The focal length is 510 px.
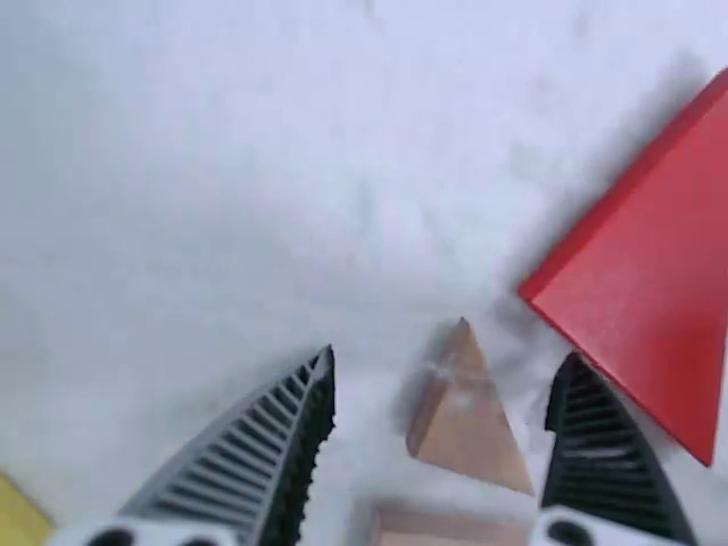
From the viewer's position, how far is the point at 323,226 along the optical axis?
0.118m

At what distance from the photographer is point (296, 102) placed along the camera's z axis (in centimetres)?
11.2

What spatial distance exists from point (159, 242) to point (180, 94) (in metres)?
0.032

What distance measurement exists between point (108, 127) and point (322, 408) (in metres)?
0.075

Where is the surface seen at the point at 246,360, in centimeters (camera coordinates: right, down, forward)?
(-2.8, 2.1, 12.2)

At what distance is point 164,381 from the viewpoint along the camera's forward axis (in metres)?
0.121

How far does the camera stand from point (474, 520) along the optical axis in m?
0.138

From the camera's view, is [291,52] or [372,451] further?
[372,451]

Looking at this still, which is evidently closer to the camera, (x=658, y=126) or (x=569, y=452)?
(x=569, y=452)

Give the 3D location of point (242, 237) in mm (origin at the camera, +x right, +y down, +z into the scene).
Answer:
(-27, -8, 116)

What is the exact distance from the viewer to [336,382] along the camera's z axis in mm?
126

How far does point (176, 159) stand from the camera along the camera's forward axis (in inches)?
4.40

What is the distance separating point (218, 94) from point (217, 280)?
0.133 feet

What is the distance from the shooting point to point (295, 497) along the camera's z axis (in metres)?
0.093

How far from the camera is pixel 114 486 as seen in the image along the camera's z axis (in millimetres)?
124

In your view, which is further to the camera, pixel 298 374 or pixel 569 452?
pixel 298 374

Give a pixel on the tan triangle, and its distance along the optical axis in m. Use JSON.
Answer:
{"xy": [466, 415], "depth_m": 0.127}

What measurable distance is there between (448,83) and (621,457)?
83mm
